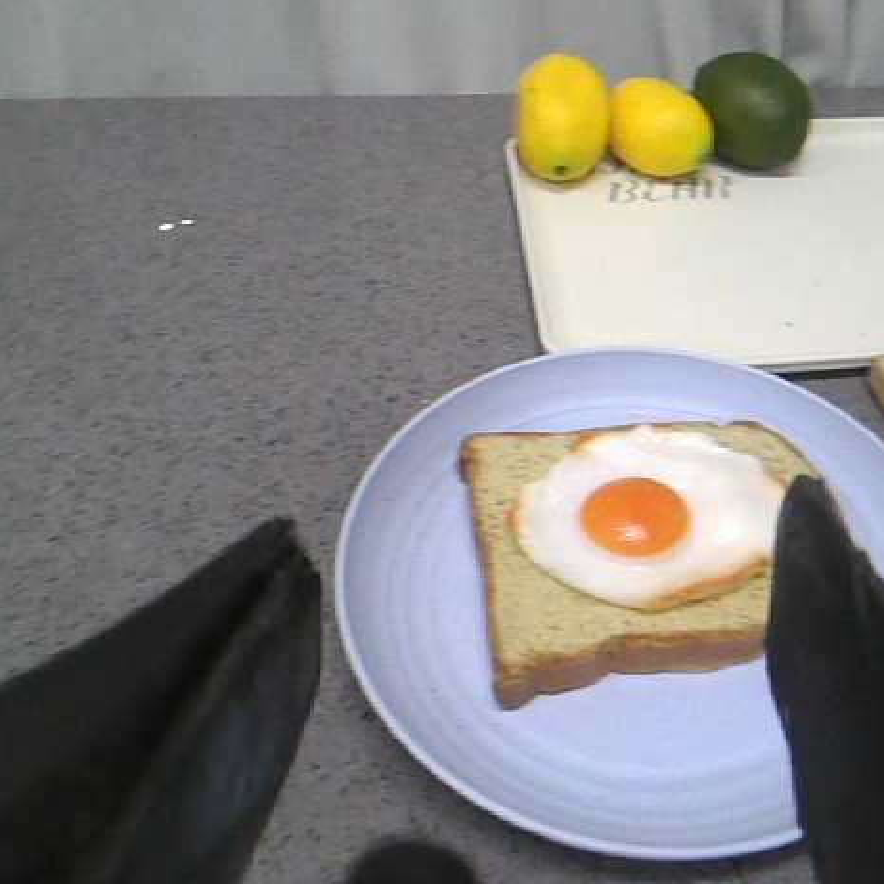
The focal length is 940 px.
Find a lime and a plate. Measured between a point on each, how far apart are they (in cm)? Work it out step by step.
Lime: at (752, 98), depth ≈ 58.9 cm
Plate: at (664, 764), depth ≈ 30.6 cm
Offset in the image plane ≈ 31.3 cm
Depth offset = 58.9 - 30.6 = 28.3 cm
Distance = √(offset in the image plane² + depth offset²) = √(31.3² + 28.3²) = 42.2 cm
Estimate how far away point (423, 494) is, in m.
0.376
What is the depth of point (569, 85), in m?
0.573
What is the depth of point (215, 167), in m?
0.606
